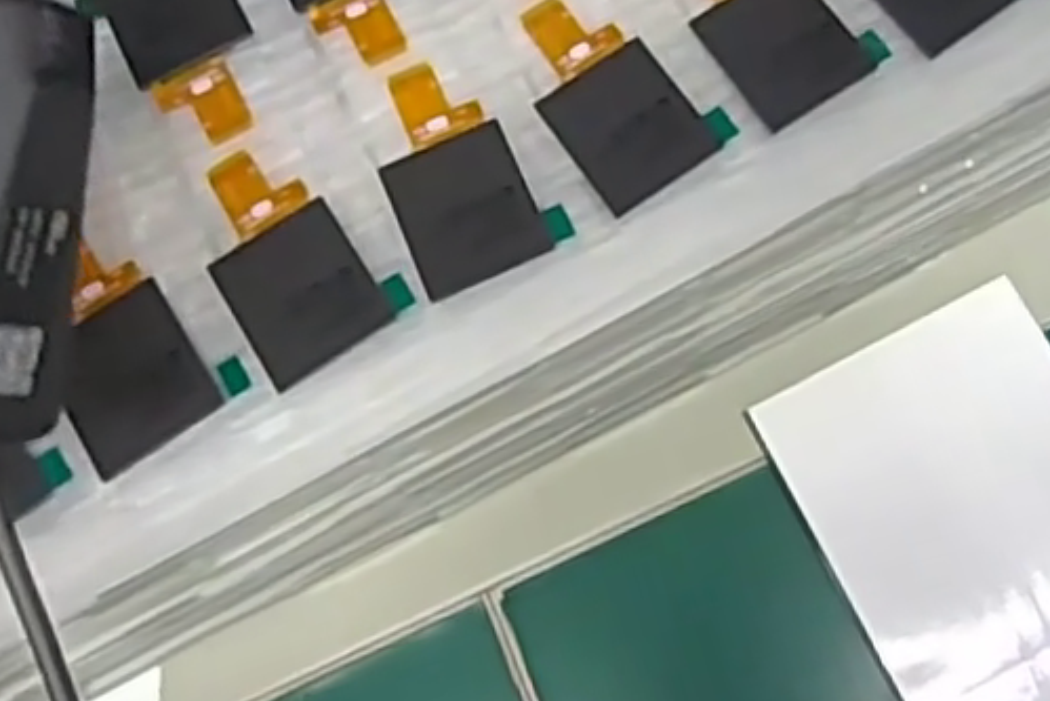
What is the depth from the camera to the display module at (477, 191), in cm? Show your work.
Edge pixels: (445, 105), (519, 266)
Actual size parallel to the image plane ≈ 3.8 cm
Size in the image = sqrt((519 - 445)^2 + (266 - 105)^2) = 177 px
Focal length ≈ 1270 px
Depth = focal length * actual size / size in the image = 1270 * 3.8 / 177 = 27.3 cm
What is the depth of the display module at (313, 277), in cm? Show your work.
Edge pixels: (289, 187), (381, 330)
Actual size parallel to the image plane ≈ 3.5 cm
Size in the image = sqrt((381 - 289)^2 + (330 - 187)^2) = 170 px
Depth = focal length * actual size / size in the image = 1270 * 3.5 / 170 = 26.1 cm
